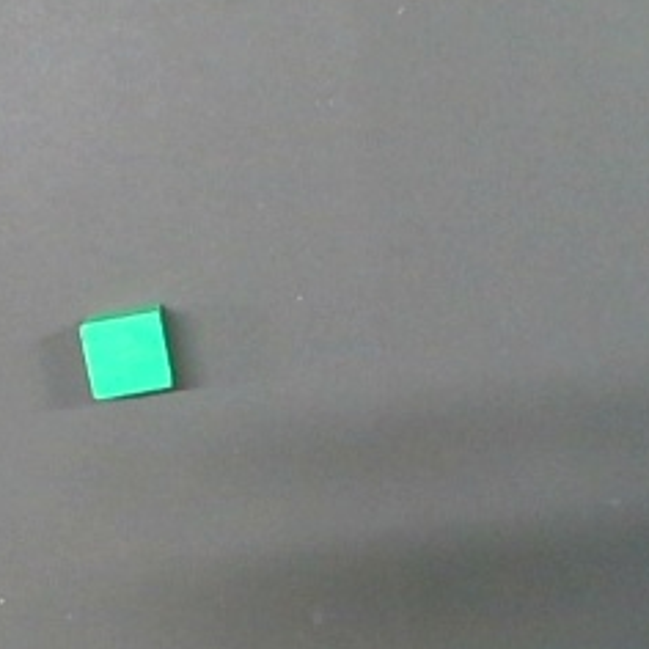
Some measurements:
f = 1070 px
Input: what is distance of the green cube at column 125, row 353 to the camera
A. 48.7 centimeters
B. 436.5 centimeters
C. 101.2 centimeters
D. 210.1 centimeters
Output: A
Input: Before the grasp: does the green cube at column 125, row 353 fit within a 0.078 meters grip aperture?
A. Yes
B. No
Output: A
